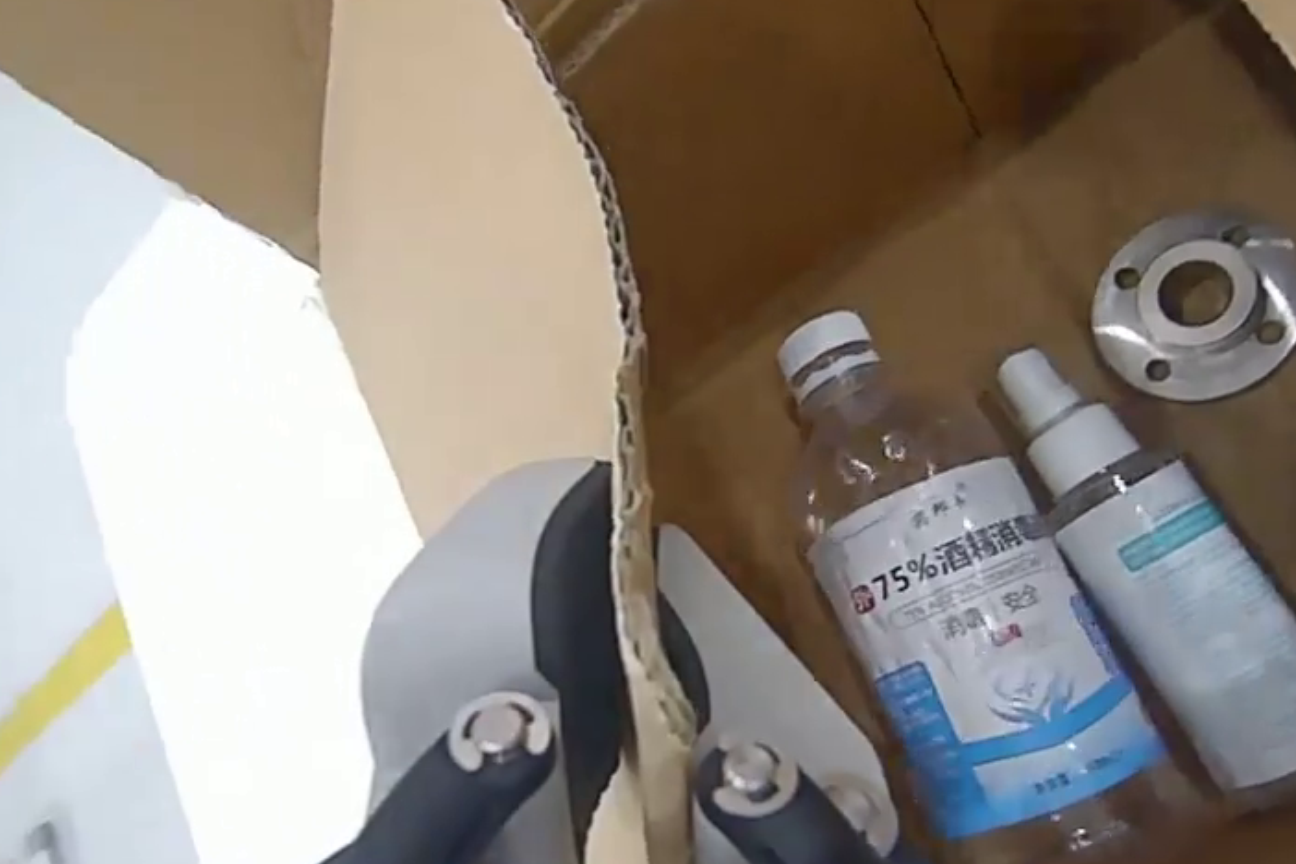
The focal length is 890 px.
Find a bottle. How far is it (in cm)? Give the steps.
Pixel: (1171, 576)
Edge pixels: (1105, 616), (1232, 530)
Size in pixels = √((1232 − 1105)² + (616 − 530)²) = 153 px
Actual size ≈ 3.4 cm
Depth = focal length × actual size / size in pixels = 890 × 3.4 / 153 = 19.8 cm
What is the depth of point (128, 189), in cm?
161.9
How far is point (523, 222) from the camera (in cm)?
11.8
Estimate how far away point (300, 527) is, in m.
0.467
